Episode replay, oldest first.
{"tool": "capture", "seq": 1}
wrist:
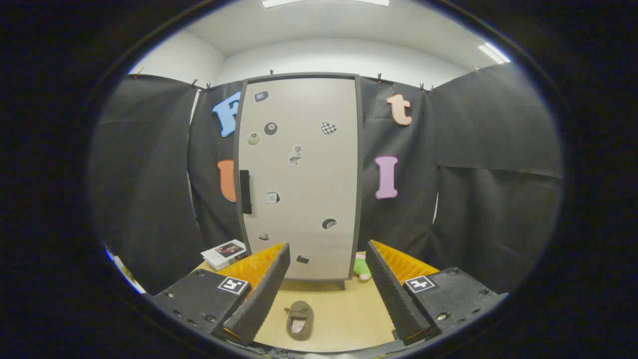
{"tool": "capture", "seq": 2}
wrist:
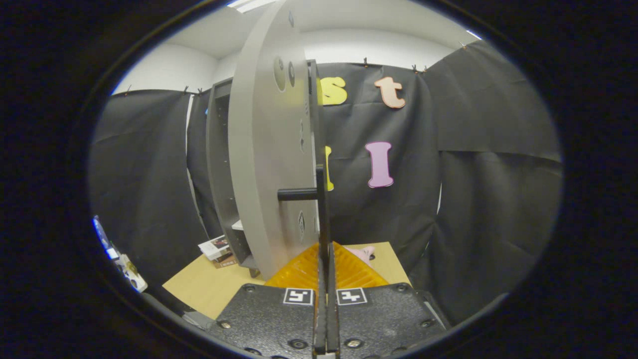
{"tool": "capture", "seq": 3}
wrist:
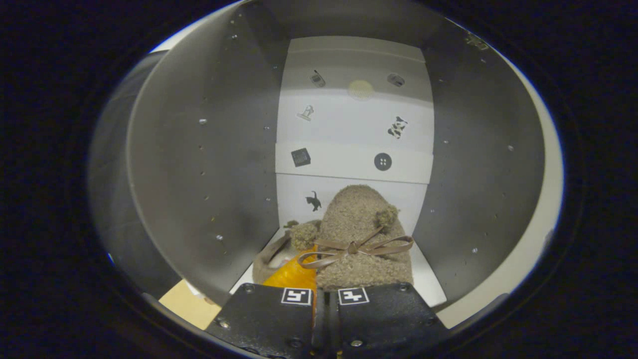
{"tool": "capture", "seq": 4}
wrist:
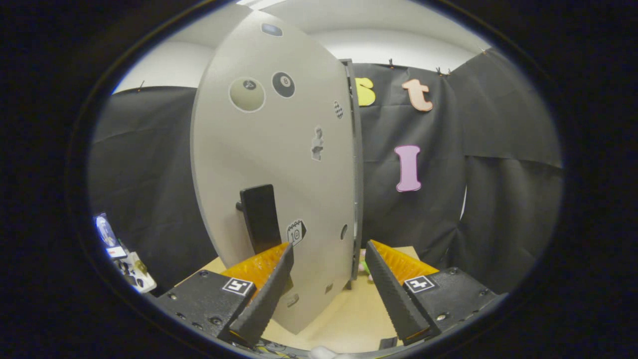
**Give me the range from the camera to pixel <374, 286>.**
55.9cm

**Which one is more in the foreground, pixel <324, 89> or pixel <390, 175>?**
pixel <324, 89>

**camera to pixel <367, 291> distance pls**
53.1cm

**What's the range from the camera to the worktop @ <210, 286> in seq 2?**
47.6cm

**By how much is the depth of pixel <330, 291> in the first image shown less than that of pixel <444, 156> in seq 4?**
23.9cm

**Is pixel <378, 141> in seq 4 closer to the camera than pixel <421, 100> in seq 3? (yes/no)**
no

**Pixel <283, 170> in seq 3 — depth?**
34.7cm

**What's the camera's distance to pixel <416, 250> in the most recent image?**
99.4cm

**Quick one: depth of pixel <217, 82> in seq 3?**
12.5cm

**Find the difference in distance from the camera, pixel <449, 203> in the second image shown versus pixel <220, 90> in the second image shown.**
43.8cm

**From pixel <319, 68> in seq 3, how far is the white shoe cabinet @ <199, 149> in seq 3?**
32.7cm

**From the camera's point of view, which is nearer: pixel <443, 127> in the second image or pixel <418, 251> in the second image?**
pixel <443, 127> in the second image

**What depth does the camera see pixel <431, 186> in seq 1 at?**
103.7cm

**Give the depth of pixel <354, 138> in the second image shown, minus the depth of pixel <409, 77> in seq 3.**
70.0cm

